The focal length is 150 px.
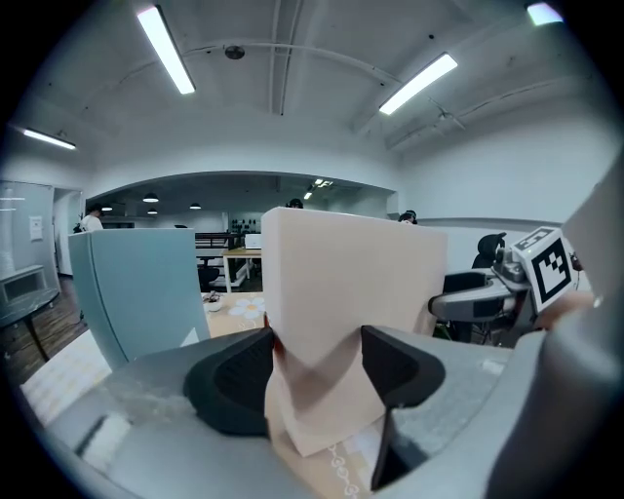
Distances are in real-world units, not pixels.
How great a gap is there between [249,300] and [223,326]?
198 millimetres

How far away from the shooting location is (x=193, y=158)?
187.1 centimetres

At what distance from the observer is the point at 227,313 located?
1.622 feet

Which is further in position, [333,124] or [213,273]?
[333,124]

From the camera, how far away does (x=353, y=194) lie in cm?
496.2

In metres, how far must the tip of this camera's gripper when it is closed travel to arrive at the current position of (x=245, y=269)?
3.616

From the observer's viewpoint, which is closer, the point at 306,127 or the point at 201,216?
the point at 306,127

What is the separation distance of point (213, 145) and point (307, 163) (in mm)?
1746

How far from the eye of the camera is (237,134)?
1.993 metres

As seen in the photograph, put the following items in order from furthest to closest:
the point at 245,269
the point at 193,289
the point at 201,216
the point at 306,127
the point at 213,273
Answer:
the point at 201,216 → the point at 245,269 → the point at 306,127 → the point at 213,273 → the point at 193,289

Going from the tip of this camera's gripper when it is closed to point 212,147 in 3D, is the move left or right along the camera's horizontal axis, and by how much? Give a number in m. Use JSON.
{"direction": "left", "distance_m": 1.844}

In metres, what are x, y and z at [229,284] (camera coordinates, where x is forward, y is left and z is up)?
(1.977, 1.292, -0.450)

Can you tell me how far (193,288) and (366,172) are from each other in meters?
3.243

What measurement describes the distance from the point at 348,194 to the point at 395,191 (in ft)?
8.348

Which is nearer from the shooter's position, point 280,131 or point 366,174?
point 280,131

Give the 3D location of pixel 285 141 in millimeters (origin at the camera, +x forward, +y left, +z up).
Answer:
(2245, 569, 2017)

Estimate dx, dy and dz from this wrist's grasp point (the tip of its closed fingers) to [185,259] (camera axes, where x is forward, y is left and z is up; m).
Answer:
(0.114, 0.255, 0.042)

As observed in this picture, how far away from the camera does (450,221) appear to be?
6.509ft

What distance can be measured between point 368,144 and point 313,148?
1.228m

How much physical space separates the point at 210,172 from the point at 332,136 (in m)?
2.363

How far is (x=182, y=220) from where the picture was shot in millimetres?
4991

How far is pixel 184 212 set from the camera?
16.289 feet

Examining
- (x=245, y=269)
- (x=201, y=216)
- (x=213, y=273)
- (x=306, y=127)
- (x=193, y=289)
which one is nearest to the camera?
(x=193, y=289)

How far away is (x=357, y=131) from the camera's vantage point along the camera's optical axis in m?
2.363

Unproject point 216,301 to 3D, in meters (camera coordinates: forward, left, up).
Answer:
(0.489, 0.383, -0.184)

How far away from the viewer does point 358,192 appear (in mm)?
4657

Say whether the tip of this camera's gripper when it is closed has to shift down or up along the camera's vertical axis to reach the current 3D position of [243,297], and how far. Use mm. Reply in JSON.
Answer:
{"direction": "down", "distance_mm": 153}
